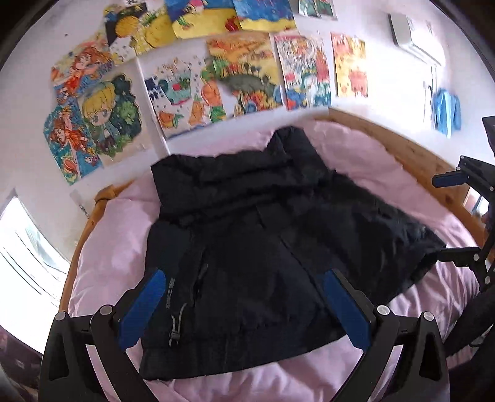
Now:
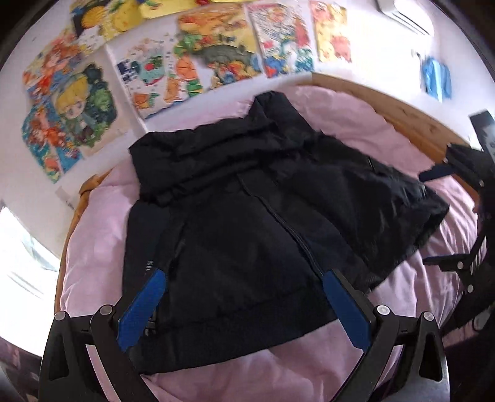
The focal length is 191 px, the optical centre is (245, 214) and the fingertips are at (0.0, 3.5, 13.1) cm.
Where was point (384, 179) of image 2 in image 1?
[388, 221]
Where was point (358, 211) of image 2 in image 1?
[362, 250]
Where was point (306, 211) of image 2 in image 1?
[317, 247]
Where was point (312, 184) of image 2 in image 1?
[324, 223]
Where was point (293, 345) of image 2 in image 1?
[299, 360]
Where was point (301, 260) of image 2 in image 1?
[311, 289]
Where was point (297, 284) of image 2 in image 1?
[306, 309]
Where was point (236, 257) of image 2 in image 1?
[254, 282]
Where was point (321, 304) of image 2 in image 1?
[325, 327]
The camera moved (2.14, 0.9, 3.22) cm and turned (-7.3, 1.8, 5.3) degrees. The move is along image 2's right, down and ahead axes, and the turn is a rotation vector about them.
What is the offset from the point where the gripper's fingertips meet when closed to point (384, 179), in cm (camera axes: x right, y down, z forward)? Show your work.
Match in image 1: (388, 221)
Lens distortion: too large to triangulate
Depth by eye ≈ 22.1 cm
Right of the camera ≈ 20.3 cm
Down from the camera ≈ -5.2 cm
Offset = (right, down, depth) − fingertips = (20.3, -5.2, 22.1) − (0.0, 3.5, 13.1) = (20.3, -8.7, 9.0) cm
Between the fingers? no
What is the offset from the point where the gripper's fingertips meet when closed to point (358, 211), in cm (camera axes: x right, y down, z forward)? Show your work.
Match in image 1: (362, 250)
Lens distortion: too large to triangulate
Depth by eye ≈ 20.8 cm
Right of the camera ≈ 14.2 cm
Down from the camera ≈ -0.5 cm
Offset = (right, down, depth) − fingertips = (14.2, -0.5, 20.8) − (0.0, 3.5, 13.1) = (14.2, -4.0, 7.7) cm
Between the fingers? no
